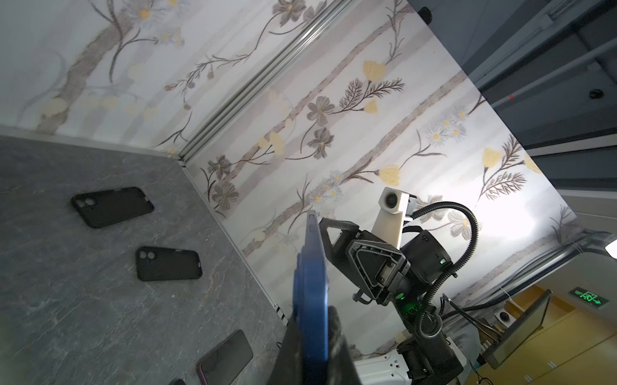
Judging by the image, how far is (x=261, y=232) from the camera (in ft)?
2.73

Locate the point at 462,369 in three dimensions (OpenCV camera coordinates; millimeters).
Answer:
(298, 342, 438)

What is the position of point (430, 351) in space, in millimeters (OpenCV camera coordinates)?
(219, 290, 413)

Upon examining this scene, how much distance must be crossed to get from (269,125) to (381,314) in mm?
764

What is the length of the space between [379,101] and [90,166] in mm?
812

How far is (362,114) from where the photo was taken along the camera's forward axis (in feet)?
2.47

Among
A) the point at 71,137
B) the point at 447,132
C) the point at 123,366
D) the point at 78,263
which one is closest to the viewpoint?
the point at 123,366

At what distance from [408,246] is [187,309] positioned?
48.6 centimetres

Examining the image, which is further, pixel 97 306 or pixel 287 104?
pixel 287 104

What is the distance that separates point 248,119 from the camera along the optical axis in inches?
32.31

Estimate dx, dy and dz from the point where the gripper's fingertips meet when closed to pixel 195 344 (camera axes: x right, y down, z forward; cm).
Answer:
(-25.2, 25.3, 35.6)

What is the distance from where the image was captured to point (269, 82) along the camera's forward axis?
80.0cm

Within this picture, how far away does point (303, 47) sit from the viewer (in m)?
0.77

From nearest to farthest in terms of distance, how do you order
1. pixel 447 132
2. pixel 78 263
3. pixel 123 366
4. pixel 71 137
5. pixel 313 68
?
pixel 123 366, pixel 78 263, pixel 71 137, pixel 447 132, pixel 313 68

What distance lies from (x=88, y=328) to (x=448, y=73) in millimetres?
1036

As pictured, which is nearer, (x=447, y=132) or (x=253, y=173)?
(x=447, y=132)

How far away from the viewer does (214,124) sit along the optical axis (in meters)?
0.82

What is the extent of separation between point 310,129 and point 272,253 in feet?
1.52

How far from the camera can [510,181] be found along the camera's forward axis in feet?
2.28

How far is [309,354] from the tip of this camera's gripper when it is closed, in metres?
0.03

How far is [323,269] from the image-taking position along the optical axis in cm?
7.3

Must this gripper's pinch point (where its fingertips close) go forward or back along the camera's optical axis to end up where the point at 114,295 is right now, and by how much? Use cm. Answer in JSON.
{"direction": "forward", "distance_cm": 29.1}

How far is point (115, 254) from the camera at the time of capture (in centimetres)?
42.6

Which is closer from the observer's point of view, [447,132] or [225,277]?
[225,277]

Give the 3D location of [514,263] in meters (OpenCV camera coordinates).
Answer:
(0.648, 0.226, 0.701)

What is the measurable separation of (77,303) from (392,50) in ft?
3.16

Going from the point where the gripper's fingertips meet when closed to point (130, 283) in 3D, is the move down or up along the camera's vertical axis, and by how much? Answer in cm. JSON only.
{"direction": "down", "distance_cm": 12.0}
